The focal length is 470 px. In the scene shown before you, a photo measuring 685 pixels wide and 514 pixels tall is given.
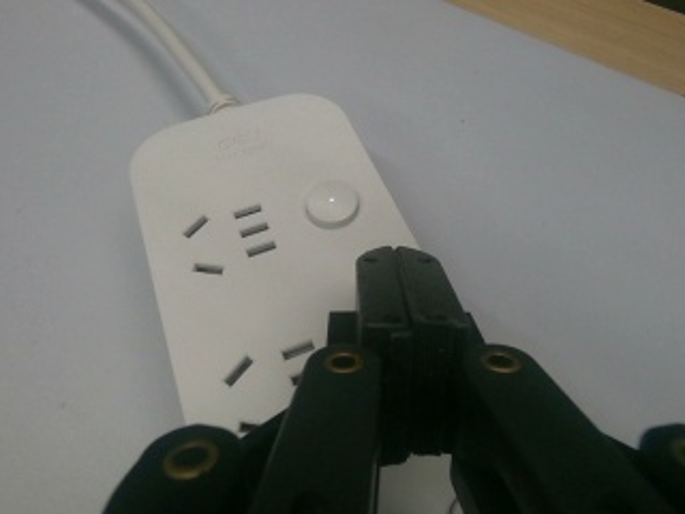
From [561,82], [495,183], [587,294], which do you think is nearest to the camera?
[587,294]

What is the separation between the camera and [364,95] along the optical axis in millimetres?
195

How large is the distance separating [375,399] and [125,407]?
0.327 feet

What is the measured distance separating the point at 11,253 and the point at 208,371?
0.099 metres

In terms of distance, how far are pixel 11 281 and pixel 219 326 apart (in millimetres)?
88

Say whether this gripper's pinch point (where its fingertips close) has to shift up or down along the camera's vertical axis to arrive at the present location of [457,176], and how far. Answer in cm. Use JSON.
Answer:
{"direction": "up", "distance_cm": 3.6}

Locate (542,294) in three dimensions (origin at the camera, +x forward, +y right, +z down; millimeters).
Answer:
(150, 65, 12)

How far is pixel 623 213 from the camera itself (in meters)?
0.167

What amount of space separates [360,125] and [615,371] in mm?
124

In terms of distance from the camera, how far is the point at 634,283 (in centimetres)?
15.3

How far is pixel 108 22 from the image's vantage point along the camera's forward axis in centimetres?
21.6

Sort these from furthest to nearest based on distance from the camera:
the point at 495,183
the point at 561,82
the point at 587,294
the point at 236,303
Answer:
the point at 561,82
the point at 495,183
the point at 587,294
the point at 236,303

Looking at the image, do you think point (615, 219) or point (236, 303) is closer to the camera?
point (236, 303)

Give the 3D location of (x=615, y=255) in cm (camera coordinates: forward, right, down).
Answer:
(15.8, 9.3, 0.0)

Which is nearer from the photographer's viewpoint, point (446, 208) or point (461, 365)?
point (461, 365)

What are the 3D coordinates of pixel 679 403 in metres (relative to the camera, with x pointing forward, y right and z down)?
(0.134, 0.098, 0.043)

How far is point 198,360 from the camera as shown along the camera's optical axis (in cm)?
10.7

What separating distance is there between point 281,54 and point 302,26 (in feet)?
0.073

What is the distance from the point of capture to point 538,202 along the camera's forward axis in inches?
6.63

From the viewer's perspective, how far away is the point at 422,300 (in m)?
0.076

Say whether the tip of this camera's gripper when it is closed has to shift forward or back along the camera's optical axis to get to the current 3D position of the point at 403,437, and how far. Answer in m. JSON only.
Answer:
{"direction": "back", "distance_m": 0.037}

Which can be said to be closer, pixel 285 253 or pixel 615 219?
pixel 285 253

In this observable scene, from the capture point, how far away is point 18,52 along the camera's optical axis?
205 mm

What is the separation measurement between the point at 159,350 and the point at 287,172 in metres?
0.066

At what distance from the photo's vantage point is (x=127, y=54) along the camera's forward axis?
0.205m

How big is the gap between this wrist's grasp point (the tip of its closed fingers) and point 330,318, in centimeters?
2.2

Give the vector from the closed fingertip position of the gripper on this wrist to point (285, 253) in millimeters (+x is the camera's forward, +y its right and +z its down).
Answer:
(8, -24, -7)
